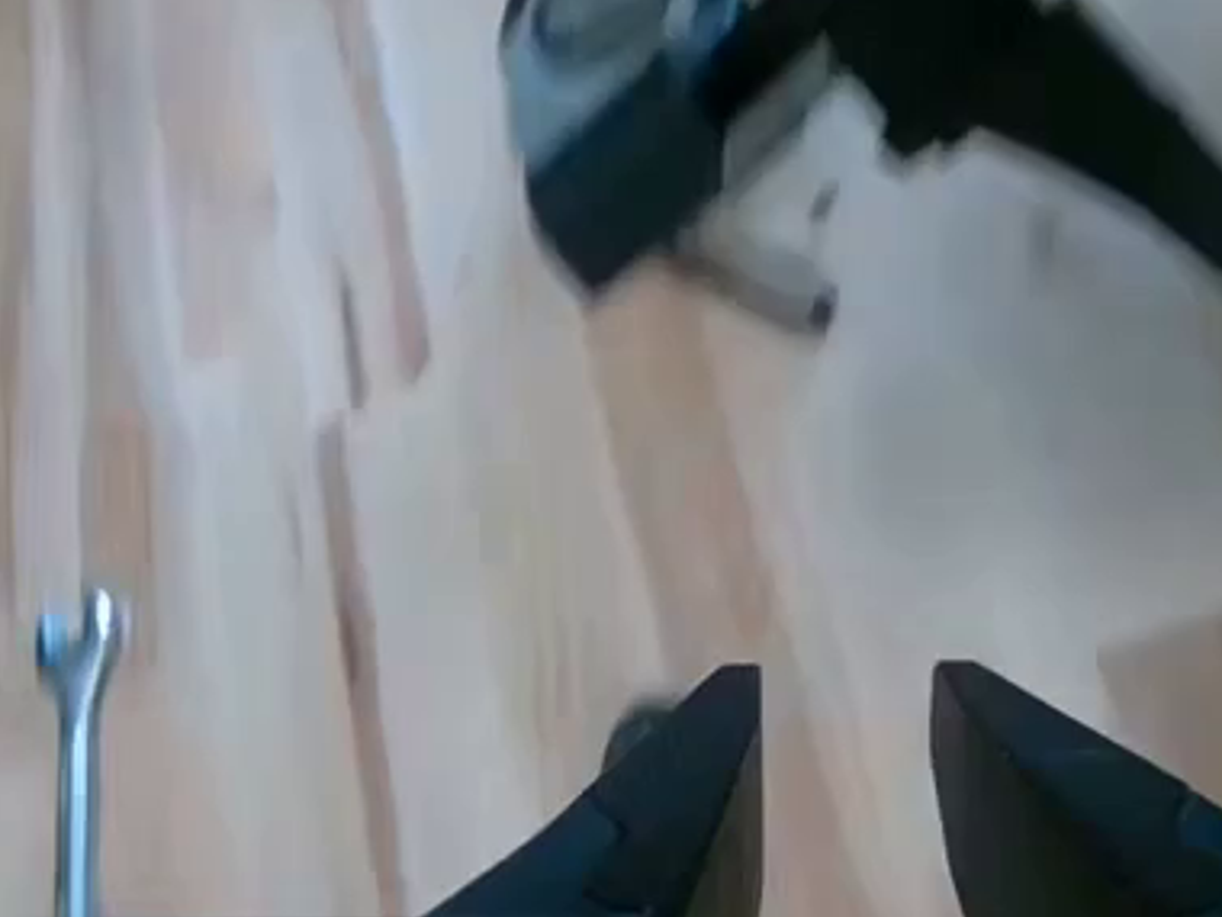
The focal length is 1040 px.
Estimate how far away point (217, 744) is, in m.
0.277
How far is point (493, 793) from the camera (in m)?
0.244
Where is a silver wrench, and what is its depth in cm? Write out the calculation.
Position in the image: (82, 638)
Opposite edges: (54, 885), (87, 591)
Span in pixels = √((87 - 54)² + (885 - 591)²) = 296 px
True span ≈ 8.3 cm
Distance = focal length × true span / span in pixels = 1040 × 8.3 / 296 = 29.2 cm
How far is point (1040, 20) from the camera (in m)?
0.122
